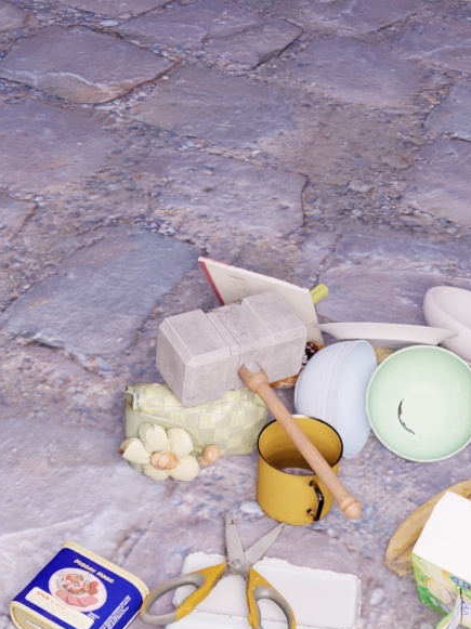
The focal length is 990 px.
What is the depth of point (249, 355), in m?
1.081
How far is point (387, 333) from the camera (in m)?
1.296
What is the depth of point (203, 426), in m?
1.151
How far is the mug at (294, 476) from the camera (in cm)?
118.0
